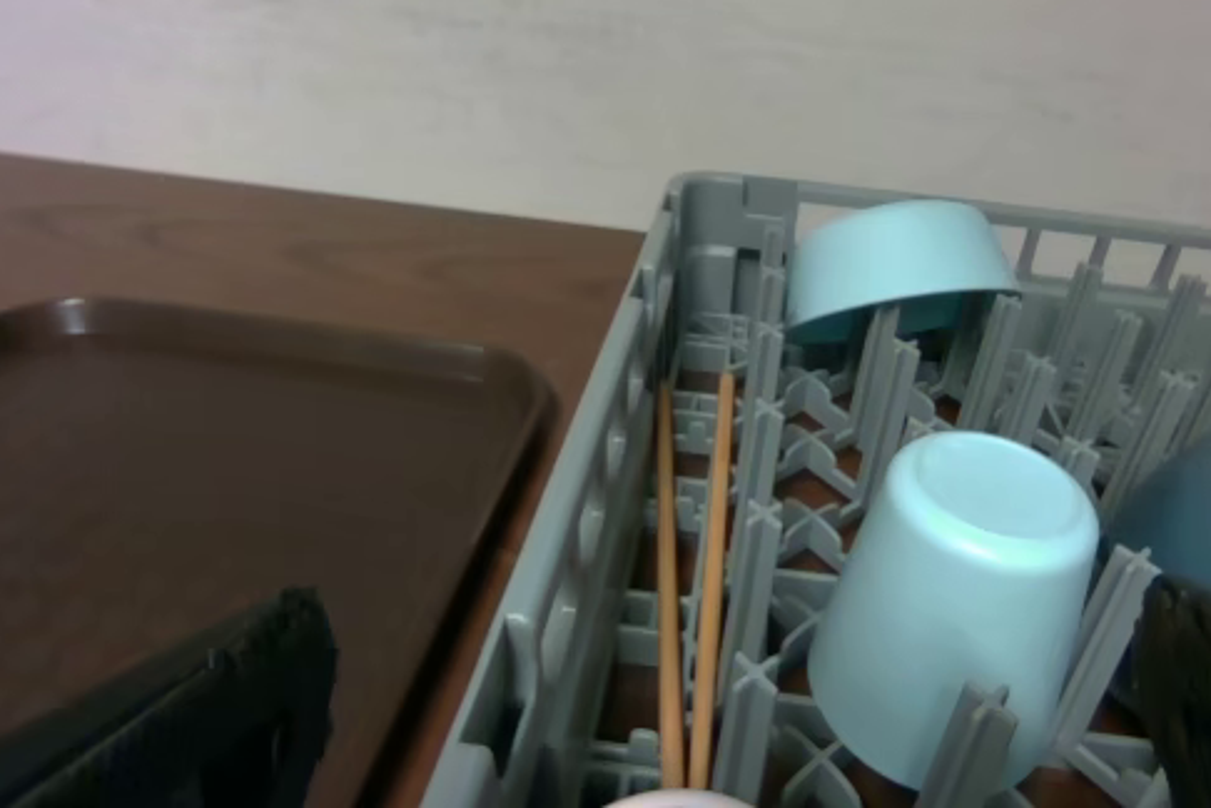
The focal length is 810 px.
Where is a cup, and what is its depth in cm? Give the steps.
Location: (953, 612)
Edges: (837, 584), (1072, 640)
Span in pixels = sqrt((1072 - 837)**2 + (640 - 584)**2) = 242 px
Physical span ~ 6.4 cm
Distance = focal length * physical span / span in pixels = 810 * 6.4 / 242 = 21.4 cm
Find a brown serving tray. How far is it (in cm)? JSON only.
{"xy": [188, 457], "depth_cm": 35.7}
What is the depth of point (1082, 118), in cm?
55.0
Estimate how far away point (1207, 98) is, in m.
0.535
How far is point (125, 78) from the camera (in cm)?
61.0
